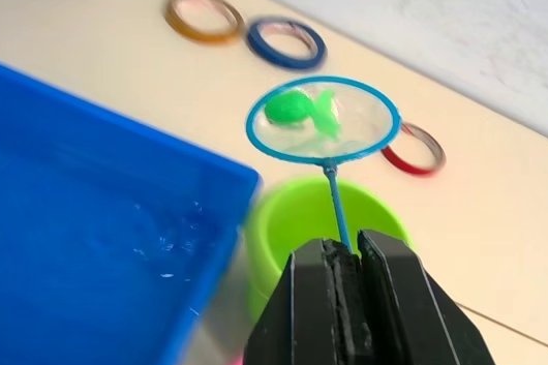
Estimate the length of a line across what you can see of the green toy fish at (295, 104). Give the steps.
True size ≈ 3.2 cm
Endpoints: (271, 99), (333, 114)
Apparent size = √((333 − 271)² + (114 − 99)²) = 64 px
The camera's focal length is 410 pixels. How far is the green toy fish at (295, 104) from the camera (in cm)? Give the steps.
Distance from the camera = focal length × true size ÷ apparent size = 410 × 3.2 ÷ 64 = 20.5 cm
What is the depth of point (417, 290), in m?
0.067
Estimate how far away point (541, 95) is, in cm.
60.4
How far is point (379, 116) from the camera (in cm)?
20.8
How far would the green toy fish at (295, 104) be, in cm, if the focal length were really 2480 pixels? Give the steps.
Distance from the camera = focal length × true size ÷ apparent size = 2480 × 3.2 ÷ 64 = 124.0 cm
